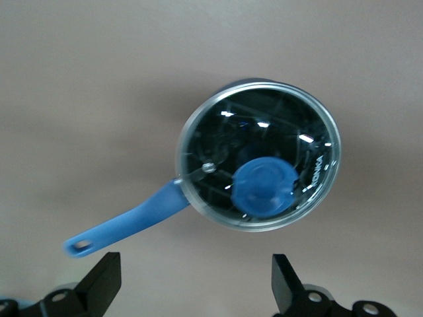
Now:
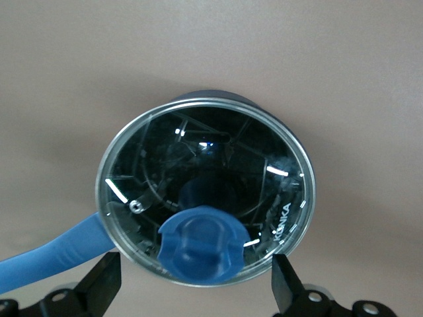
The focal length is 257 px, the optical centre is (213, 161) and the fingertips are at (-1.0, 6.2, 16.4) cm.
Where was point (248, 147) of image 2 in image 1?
[283, 120]
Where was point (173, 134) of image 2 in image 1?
[221, 116]
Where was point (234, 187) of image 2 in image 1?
[277, 150]
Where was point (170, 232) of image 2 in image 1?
[241, 178]
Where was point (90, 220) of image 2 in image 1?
[168, 186]
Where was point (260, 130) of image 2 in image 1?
[292, 105]
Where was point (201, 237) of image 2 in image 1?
[261, 181]
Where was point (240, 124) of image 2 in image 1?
[276, 102]
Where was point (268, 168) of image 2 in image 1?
[302, 132]
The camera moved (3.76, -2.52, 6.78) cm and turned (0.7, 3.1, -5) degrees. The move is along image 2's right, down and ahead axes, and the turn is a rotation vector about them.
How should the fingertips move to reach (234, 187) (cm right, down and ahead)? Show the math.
In image 1: (277, 150)
Lens distortion: small
With the camera's turn undone = (277, 150) rotated by (-0.7, -3.1, 5) degrees = (263, 158)
Parallax in x = 263 - 234 = 29 px
Pixels from centre = 263 - 213 = 50 px
Depth = (focal length * move right - pixels from centre * move ahead) / parallax = (257 * 3.76 - 50 * 6.78) / 29 = (966.32 - 339) / 29 = 627.32 / 29 = 21.6 cm
Right of the camera = (x - centre x) * depth / focal length = (234 - 213) * 21.6 / 257 = 1.8 cm
Down from the camera = (y - centre y) * depth / focal length = (187 - 161) * 21.6 / 257 = 2.2 cm
Offset = (right, down, depth) - fingertips = (1.8, 2.2, 21.6) - (-1.0, 6.2, 16.4) = (2.8, -4.0, 5.2) cm
Between the fingers? no
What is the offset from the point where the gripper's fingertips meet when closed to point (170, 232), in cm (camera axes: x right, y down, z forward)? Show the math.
In image 1: (241, 178)
Lens distortion: small
With the camera's turn undone = (241, 178) rotated by (-0.7, -3.1, 5) degrees = (225, 183)
Parallax in x = 225 - 170 = 55 px
Pixels from centre = 225 - 213 = 12 px
Depth = (focal length * move right - pixels from centre * move ahead) / parallax = (257 * 3.76 - 12 * 6.78) / 55 = (966.32 - 81.36) / 55 = 884.96 / 55 = 16.1 cm
Right of the camera = (x - centre x) * depth / focal length = (170 - 213) * 16.1 / 257 = -2.7 cm
Down from the camera = (y - centre y) * depth / focal length = (232 - 161) * 16.1 / 257 = 4.4 cm
Offset = (right, down, depth) - fingertips = (-2.7, 4.4, 16.1) - (-1.0, 6.2, 16.4) = (-1.7, -1.8, -0.3) cm
Between the fingers? maybe
